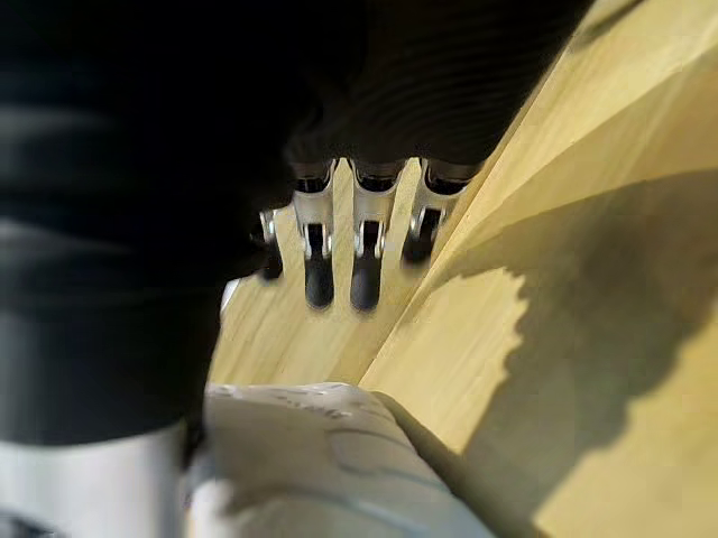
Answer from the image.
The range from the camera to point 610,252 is 0.068 m.
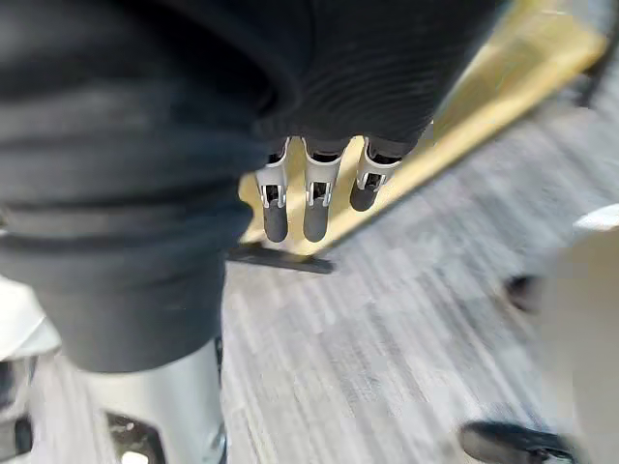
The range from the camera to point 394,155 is 0.117 m.
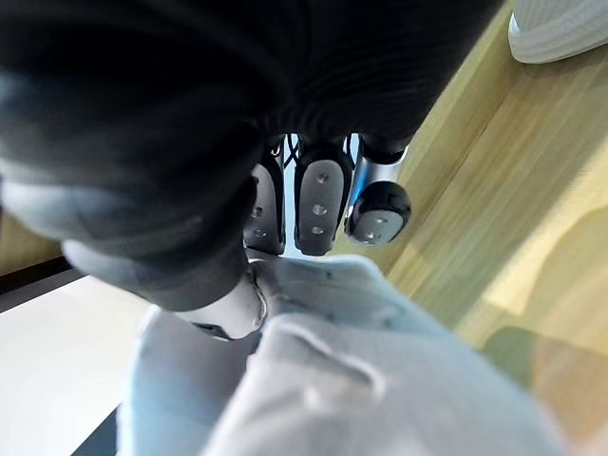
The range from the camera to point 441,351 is 0.097 m.
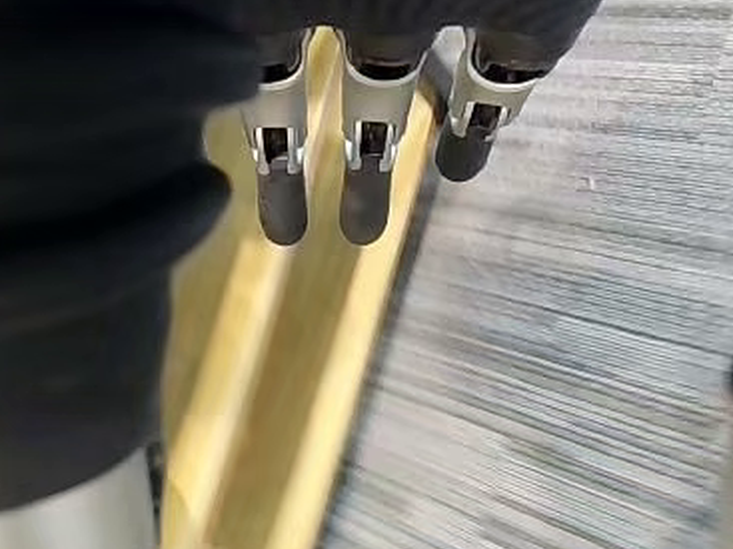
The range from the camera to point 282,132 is 0.135 m.
